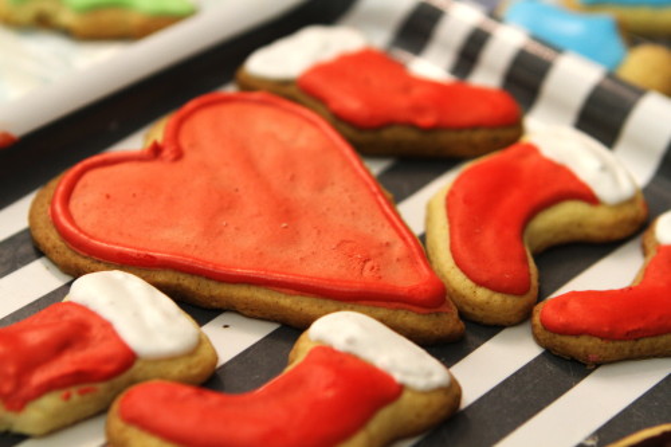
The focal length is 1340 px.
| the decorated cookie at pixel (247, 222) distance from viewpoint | 31.8 cm |
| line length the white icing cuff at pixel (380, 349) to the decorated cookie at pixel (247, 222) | 5.0 cm |
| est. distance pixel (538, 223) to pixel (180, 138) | 9.3 cm |
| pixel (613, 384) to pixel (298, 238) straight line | 8.0 cm |
